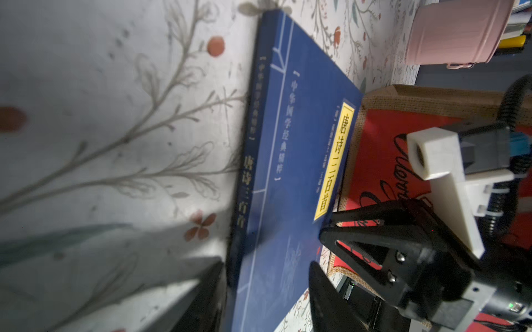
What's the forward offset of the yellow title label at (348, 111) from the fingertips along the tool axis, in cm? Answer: 9.1 cm
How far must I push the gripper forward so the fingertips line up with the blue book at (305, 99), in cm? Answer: 3.8 cm
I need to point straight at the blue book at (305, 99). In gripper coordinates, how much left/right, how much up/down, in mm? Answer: right: 21 mm and up: 73 mm
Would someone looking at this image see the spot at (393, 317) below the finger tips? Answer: yes
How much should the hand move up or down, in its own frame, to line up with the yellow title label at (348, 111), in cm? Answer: up: 5.7 cm
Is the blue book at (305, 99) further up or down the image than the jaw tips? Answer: up
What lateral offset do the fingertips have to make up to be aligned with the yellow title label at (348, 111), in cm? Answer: right: 6.7 cm
